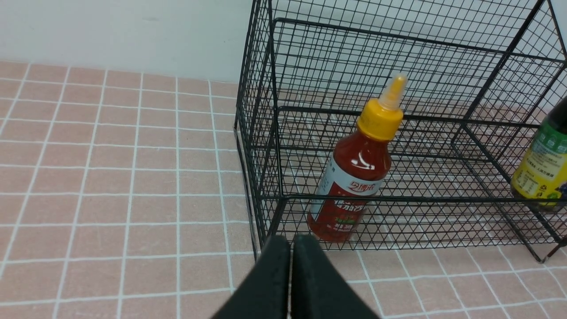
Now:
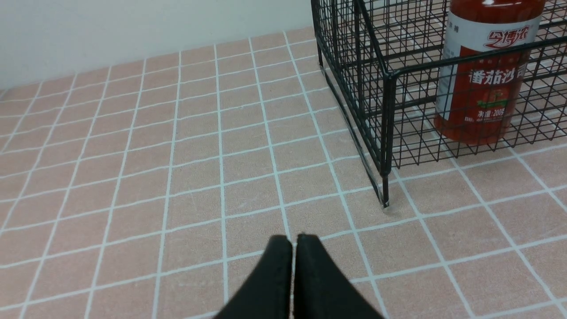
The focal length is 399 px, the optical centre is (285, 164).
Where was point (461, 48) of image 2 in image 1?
[333, 183]
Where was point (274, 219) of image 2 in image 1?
[169, 266]
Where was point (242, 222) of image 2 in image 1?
[141, 264]
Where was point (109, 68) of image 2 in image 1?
[28, 64]
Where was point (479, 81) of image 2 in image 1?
[340, 206]
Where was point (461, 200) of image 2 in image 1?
hidden
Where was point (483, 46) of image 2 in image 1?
[346, 187]
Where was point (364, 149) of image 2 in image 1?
[253, 217]
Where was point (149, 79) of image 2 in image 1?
[70, 91]
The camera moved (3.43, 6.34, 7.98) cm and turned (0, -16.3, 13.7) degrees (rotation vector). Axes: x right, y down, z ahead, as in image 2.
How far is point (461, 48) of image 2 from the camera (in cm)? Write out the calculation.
In image 1: (333, 183)
Lens distortion: small
Corrected for the turn = (333, 183) rotated by (0, 16.3, -13.7) degrees = (458, 157)
Parallax in y = 157 - 48 = 109 px
Pixels from centre = 157 - 164 = -7 px
Depth = (focal length * move down - pixels from centre * move ahead) / parallax = (399 * 6.34 - (-7) * 7.98) / 109 = (2529.66 - (-55.86)) / 109 = 2585.52 / 109 = 23.7 cm
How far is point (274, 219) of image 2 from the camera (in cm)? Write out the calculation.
In image 1: (169, 266)
Lens distortion: small
Corrected for the turn = (169, 266) rotated by (0, 16.3, -13.7) degrees = (311, 273)
Parallax in y = 273 - 219 = 54 px
Pixels from centre = 273 - 164 = 109 px
Depth = (focal length * move down - pixels from centre * move ahead) / parallax = (399 * 6.34 - 109 * 7.98) / 54 = (2529.66 - 869.82) / 54 = 1659.84 / 54 = 30.7 cm
